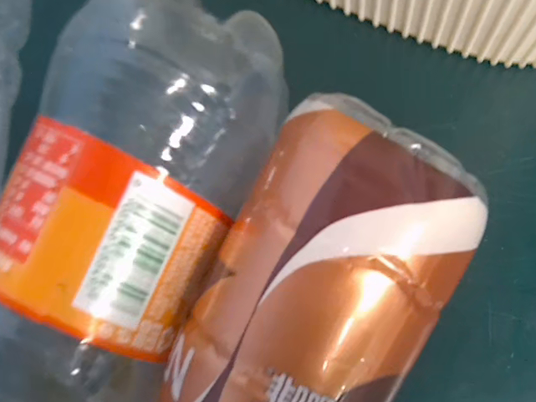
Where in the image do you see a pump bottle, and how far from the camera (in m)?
I can't tell, because I don't see any pump bottle.

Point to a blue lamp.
This image doesn't seem to have a blue lamp in it.

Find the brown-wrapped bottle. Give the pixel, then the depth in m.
[303, 332], 0.121 m

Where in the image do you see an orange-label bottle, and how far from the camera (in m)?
[94, 244], 0.127 m

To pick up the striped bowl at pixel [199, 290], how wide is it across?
I can't spot any striped bowl.

